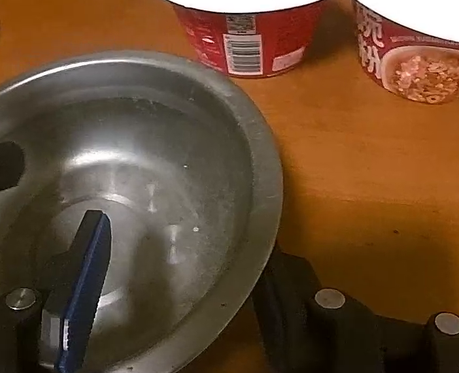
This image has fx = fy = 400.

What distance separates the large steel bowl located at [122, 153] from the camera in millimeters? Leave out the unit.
169
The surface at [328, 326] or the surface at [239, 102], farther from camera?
surface at [239, 102]
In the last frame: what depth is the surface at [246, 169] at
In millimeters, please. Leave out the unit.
125
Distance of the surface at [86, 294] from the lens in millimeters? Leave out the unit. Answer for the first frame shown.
87
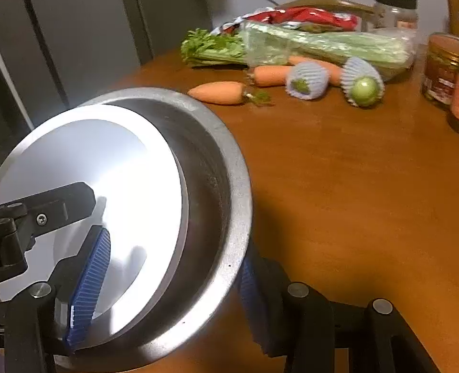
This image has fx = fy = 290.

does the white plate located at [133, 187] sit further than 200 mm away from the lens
No
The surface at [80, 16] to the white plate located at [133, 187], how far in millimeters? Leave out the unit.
991
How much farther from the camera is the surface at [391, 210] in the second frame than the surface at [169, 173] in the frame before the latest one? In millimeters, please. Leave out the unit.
94
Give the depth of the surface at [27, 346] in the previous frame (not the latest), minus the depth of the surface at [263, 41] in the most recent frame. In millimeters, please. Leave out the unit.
-358
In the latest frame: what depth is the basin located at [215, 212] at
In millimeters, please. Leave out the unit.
113
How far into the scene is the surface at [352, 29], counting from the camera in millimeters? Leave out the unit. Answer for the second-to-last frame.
243
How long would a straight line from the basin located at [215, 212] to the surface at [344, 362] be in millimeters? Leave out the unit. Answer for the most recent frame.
154
